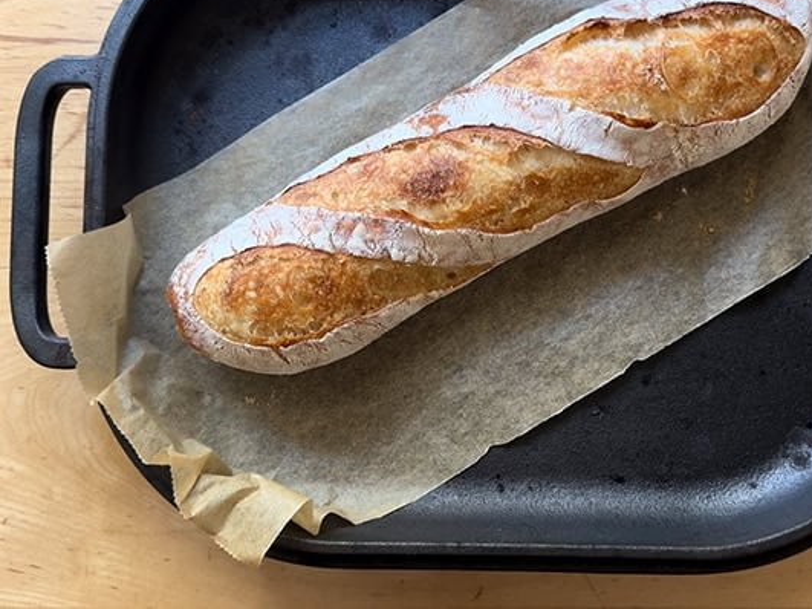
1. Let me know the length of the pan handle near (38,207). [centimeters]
That's around 11.3 cm.
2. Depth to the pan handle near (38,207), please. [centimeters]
It's roughly 59.0 cm from the lens.
